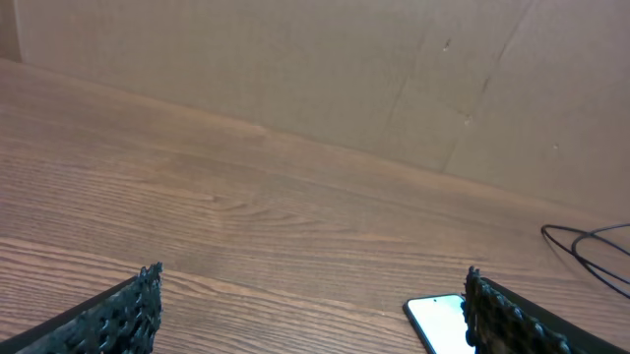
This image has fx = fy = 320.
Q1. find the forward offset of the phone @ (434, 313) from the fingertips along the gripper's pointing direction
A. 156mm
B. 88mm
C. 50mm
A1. A. 156mm

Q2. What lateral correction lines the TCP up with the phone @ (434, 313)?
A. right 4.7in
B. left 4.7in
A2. A. right 4.7in

